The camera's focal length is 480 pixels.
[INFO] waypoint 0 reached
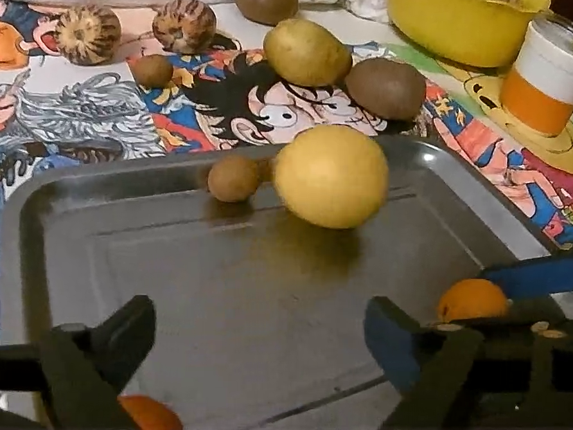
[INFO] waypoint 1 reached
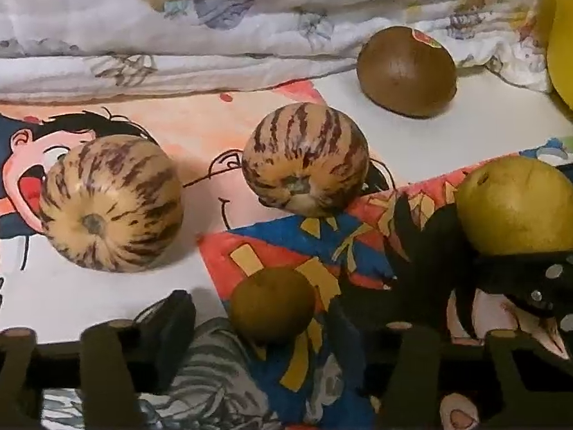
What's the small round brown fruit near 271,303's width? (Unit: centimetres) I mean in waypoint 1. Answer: 3.1
